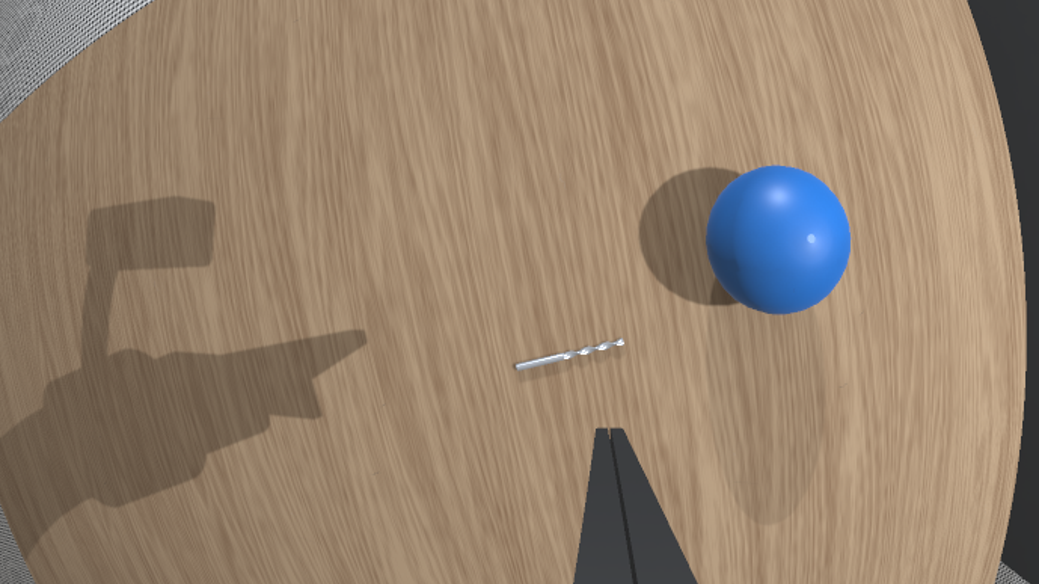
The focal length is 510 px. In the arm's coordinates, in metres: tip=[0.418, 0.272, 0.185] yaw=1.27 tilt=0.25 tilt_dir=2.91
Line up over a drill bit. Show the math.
Drill bit: at (566, 355)
Going straight down, the gripper lands at: (587, 331)
Error right in the image ≈ -0.010 m
Error up in the image ≈ -0.011 m
Image right, in the arm's axes = (cos(yaw), sin(yaw)) = (cos(1.27), sin(1.27)) = (0.296, 0.955)
Image up, in the arm's axes = (-sin(yaw), cos(yaw)) = (-0.955, 0.296)
Move = error right · image right + error up · image up = -0.010 · (0.296, 0.955) + (-0.011) · (-0.955, 0.296) = (0.008, -0.013) m
Target = tip + move = (0.418, 0.272) + (0.008, -0.013) = (0.426, 0.259) m
Distance to move = √(0.008² + (-0.013)²) = 0.015 m
Lined up to begin with (within 0.02 m)? 0.015 < 0.02, so yes
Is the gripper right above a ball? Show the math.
Ball: at (778, 240)
Going straight down, the gripper lands at: (587, 331)
Error right in the image ≈ 0.072 m
Error up in the image ≈ 0.045 m
Image right, in the arm's axes = (cos(yaw), sin(yaw)) = (cos(1.27), sin(1.27)) = (0.296, 0.955)
Image up, in the arm's axes = (-sin(yaw), cos(yaw)) = (-0.955, 0.296)
Move = error right · image right + error up · image up = 0.072 · (0.296, 0.955) + 0.045 · (-0.955, 0.296) = (-0.022, 0.082) m
Target = tip + move = (0.418, 0.272) + (-0.022, 0.082) = (0.396, 0.354) m
Distance to move = √((-0.022)² + 0.082²) = 0.085 m
Lined up (within 0.02 m)? 0.085 ≥ 0.02, so no
